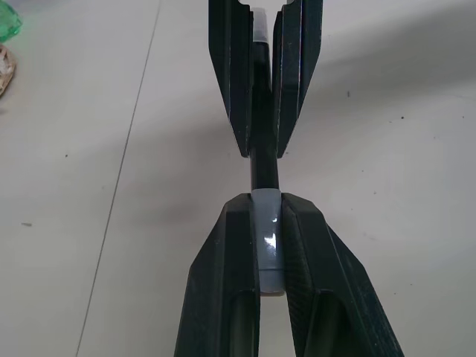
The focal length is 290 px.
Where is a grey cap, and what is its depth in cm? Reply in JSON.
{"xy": [267, 237], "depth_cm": 8.6}
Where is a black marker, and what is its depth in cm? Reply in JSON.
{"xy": [262, 161], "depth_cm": 10.1}
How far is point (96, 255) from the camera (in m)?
0.218
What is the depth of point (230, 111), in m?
0.102
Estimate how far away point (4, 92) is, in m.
0.393
